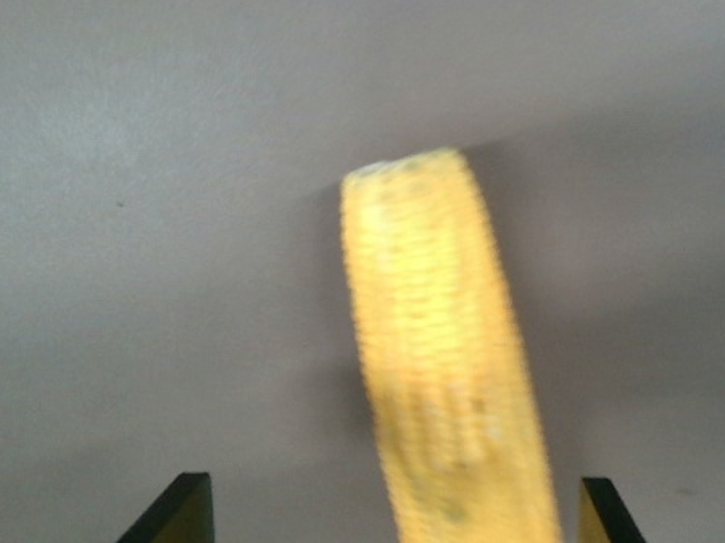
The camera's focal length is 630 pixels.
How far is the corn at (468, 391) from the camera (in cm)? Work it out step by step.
Physical size ≈ 4.9 cm
Endpoints: (372, 413), (531, 378)
Size in pixels = √((531 - 372)² + (413 - 378)²) = 163 px
Depth = focal length × physical size / size in pixels = 630 × 4.9 / 163 = 18.9 cm
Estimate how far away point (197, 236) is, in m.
0.211
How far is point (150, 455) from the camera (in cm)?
22.8
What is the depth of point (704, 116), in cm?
20.6
